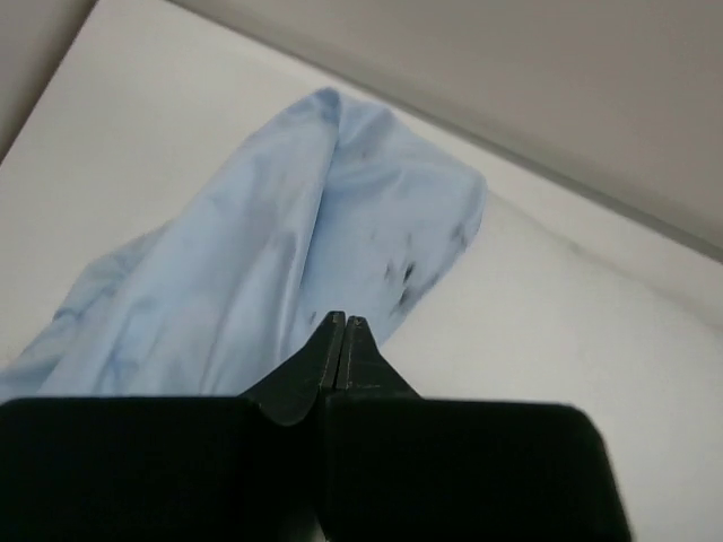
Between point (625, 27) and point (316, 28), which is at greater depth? point (316, 28)
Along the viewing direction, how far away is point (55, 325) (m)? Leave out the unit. 0.396
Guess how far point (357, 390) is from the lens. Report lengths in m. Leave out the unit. 0.083
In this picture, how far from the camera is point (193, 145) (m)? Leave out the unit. 0.496
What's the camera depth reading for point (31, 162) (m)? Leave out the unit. 0.437
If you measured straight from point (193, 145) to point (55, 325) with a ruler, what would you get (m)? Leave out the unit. 0.233
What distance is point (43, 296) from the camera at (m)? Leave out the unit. 0.413
